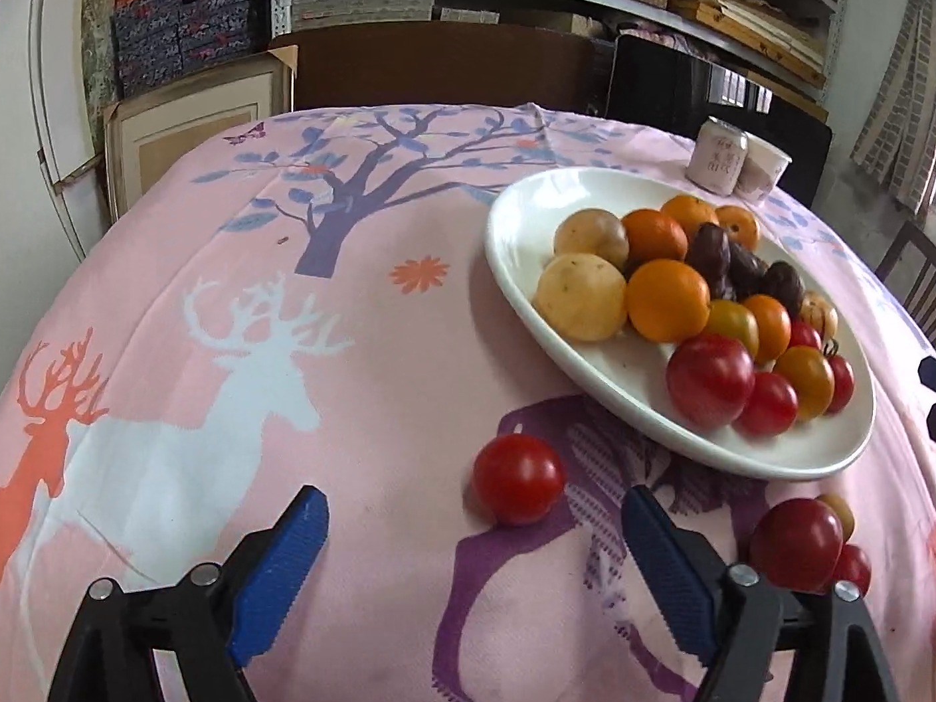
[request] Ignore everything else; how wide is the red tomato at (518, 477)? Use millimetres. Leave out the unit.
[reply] 28
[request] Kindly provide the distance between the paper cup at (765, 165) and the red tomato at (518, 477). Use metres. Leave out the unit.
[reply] 0.514
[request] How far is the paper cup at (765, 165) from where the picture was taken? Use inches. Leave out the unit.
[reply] 14.0
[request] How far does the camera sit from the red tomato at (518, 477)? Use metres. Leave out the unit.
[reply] 0.122
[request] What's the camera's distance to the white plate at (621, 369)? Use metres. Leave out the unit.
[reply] 0.176
